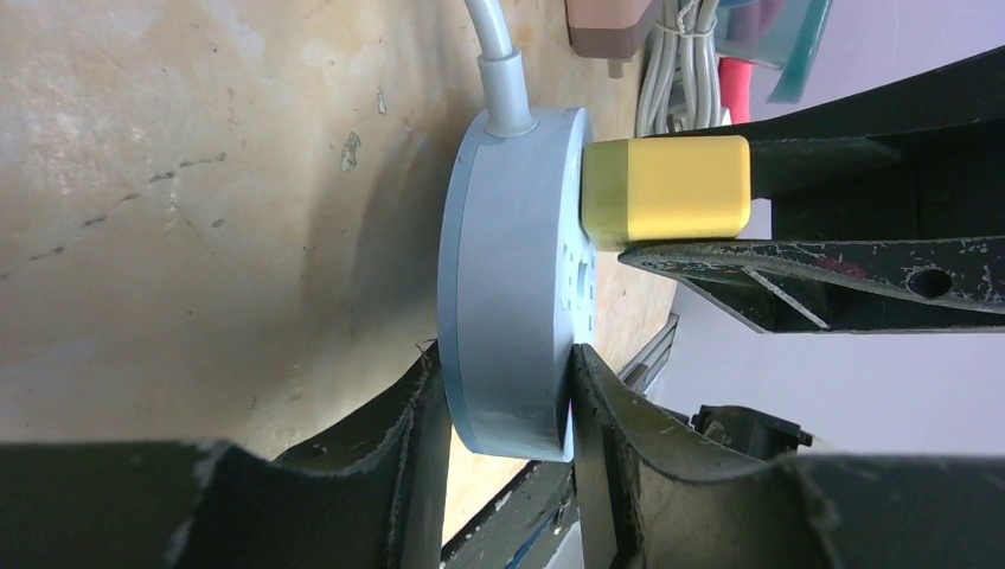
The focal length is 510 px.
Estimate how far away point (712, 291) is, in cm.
18.2
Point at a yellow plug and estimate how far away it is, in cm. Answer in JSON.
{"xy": [666, 190], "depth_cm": 13.8}
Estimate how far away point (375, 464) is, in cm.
6.3
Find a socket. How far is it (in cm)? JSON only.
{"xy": [510, 273], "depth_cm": 11.3}
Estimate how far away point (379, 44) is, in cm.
11.9
